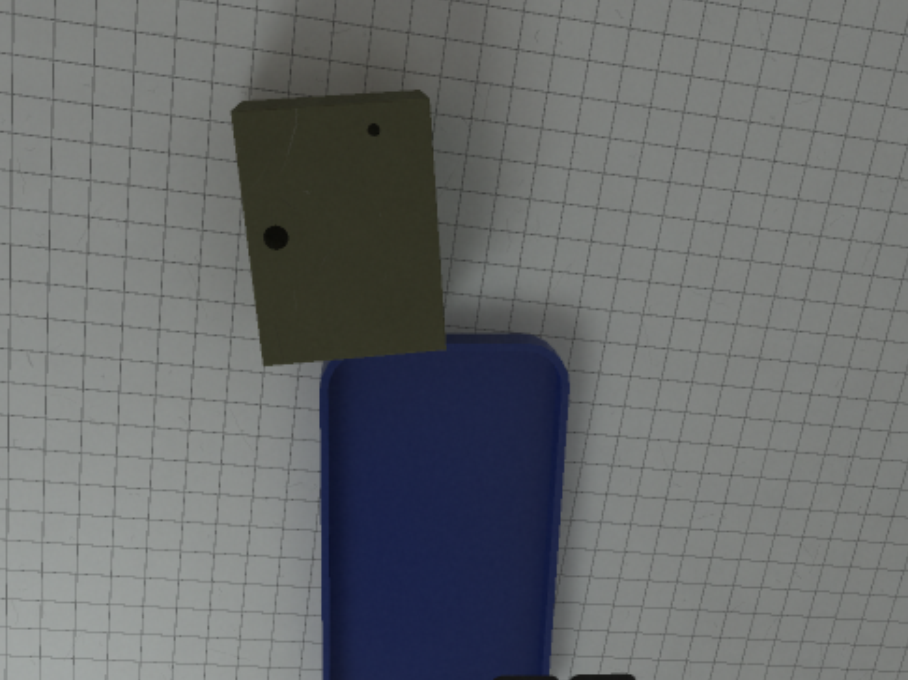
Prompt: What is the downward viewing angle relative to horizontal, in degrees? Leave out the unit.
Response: 71

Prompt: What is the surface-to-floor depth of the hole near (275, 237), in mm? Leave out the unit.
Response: 13

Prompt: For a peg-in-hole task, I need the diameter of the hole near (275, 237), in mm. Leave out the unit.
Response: 9

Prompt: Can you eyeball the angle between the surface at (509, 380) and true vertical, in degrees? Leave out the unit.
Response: 90

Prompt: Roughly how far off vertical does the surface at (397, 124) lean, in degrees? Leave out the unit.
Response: 90

